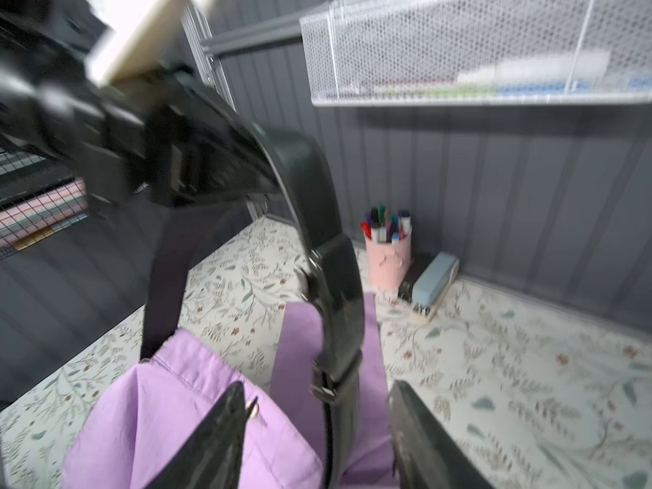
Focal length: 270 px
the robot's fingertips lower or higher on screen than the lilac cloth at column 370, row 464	Higher.
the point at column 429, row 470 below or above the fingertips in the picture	Below.
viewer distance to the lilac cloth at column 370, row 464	35 centimetres.
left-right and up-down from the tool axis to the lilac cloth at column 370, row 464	6 centimetres to the right, then 31 centimetres down.
